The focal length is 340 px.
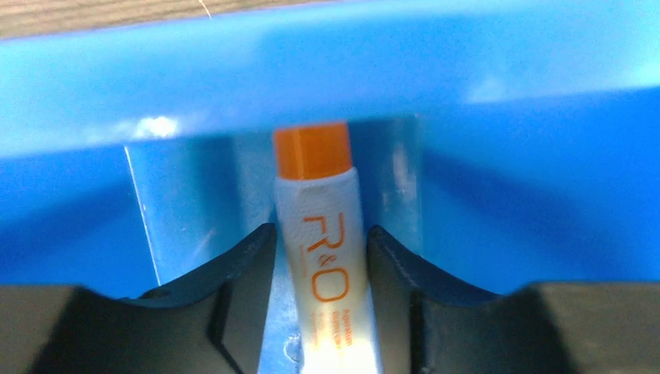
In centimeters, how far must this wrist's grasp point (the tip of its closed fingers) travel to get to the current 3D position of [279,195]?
3.4

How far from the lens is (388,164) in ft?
0.473

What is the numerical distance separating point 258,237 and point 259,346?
0.037 metres

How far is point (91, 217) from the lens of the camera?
129mm

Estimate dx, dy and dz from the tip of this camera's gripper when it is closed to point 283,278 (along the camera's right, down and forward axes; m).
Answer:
(-0.016, 0.022, 0.005)

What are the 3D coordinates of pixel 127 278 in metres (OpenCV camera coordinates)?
(-0.085, 0.037, 0.143)

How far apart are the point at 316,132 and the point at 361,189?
4.2 cm

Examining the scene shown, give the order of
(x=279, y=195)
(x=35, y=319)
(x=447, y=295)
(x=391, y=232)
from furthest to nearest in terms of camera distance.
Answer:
(x=391, y=232), (x=279, y=195), (x=447, y=295), (x=35, y=319)

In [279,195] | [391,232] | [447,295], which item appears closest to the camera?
[447,295]

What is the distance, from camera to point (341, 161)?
12.0 centimetres

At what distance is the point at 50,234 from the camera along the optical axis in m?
0.114

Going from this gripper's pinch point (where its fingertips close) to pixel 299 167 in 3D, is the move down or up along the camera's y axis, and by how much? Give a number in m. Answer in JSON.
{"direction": "up", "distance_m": 0.026}

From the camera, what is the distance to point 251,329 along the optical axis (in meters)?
0.099

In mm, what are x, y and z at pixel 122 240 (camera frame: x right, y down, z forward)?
(-86, 21, 142)

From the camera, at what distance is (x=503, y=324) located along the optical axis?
4.2 centimetres

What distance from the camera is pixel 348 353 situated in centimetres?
13.3

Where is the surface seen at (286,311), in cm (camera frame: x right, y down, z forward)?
(-1.8, 5.6, 15.8)

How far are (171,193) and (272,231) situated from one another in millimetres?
49

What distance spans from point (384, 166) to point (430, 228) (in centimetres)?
3.4

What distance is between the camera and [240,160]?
0.145 meters

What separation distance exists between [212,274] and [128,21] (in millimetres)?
112

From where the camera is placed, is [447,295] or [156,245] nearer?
[447,295]

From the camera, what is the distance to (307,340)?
0.134 meters

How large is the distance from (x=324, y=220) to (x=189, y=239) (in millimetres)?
70

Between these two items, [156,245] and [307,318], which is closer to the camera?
[307,318]

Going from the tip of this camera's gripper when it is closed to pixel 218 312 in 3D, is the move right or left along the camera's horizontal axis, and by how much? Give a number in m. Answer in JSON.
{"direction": "left", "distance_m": 0.020}
